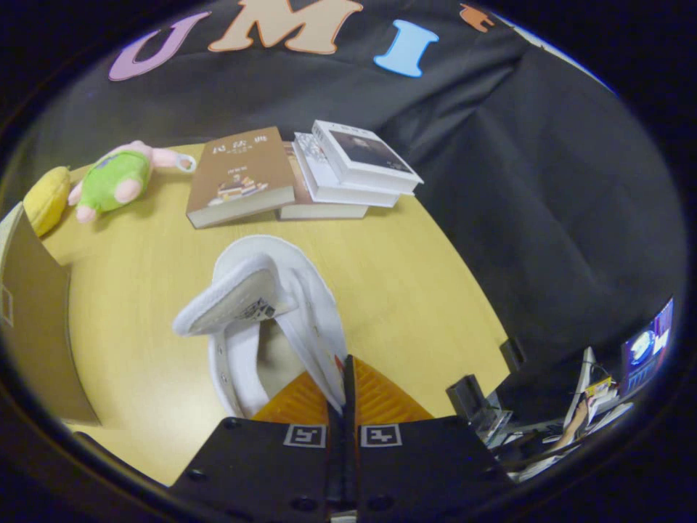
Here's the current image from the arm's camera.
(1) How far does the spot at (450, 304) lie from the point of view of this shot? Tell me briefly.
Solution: 40.6 cm, roughly.
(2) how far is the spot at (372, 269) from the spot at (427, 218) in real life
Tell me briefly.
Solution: About 26.1 cm.
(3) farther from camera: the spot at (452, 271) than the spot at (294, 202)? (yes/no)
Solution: yes
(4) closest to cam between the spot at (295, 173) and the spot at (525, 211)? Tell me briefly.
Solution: The nearer one is the spot at (295, 173).
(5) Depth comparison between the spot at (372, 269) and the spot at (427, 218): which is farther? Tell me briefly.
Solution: Looks like the spot at (427, 218).
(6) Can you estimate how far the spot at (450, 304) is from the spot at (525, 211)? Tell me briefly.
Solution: The distance is about 53.8 cm.
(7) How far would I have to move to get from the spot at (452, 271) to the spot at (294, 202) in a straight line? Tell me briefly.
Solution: It comes to 34.7 cm.
